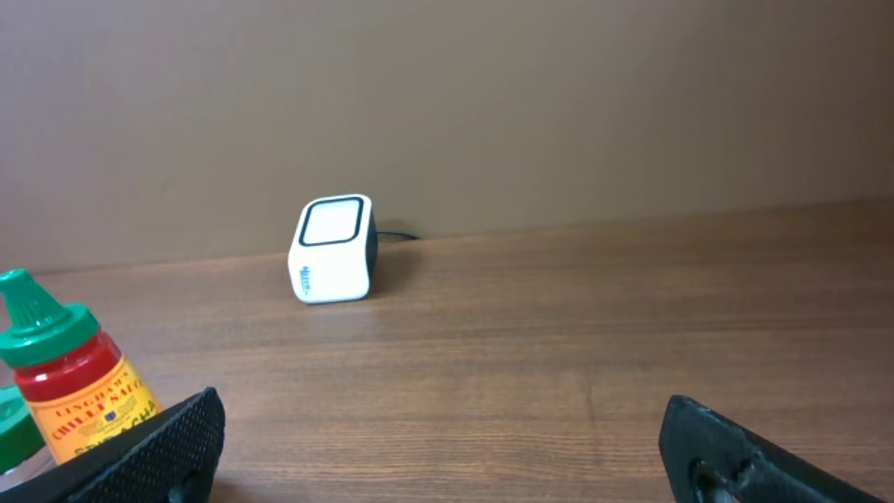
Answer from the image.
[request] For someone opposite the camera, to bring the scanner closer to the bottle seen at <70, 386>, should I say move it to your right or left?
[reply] right
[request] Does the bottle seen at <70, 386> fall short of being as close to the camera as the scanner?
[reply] no
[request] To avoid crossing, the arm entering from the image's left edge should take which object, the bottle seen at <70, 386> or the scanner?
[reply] the bottle
